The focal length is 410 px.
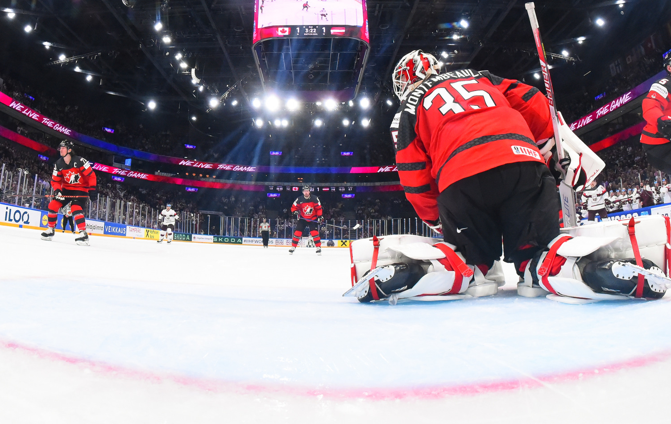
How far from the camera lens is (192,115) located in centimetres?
2407

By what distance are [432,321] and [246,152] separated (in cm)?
2804

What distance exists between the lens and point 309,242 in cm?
1618

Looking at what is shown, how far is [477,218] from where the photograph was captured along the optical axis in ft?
6.67

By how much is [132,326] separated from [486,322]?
45.2 inches

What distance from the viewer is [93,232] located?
14.7m

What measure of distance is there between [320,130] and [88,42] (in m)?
14.2

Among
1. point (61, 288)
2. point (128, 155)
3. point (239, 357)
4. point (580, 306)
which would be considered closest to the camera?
point (239, 357)

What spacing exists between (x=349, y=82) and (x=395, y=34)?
2.61 m

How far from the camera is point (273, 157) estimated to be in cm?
2900

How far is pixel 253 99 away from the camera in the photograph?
20034 mm

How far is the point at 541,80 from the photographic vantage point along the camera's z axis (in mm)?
18033

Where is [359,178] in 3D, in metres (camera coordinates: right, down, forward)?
(1.69, -2.37, 28.75)

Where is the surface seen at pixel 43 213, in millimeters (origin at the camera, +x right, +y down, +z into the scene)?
(-9558, 33, 13335)

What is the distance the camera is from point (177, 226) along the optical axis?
21.7 meters

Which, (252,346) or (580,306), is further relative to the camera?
(580,306)

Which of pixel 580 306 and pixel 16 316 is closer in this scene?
pixel 16 316

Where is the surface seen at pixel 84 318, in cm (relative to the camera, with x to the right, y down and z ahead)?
(-80, 34, 130)

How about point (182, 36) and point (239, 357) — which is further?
point (182, 36)

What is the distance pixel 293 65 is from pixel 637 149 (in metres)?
14.1

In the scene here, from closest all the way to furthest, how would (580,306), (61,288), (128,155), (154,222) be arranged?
(580,306), (61,288), (154,222), (128,155)

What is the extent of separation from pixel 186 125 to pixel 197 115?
3.41 meters

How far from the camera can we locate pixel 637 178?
1477 centimetres
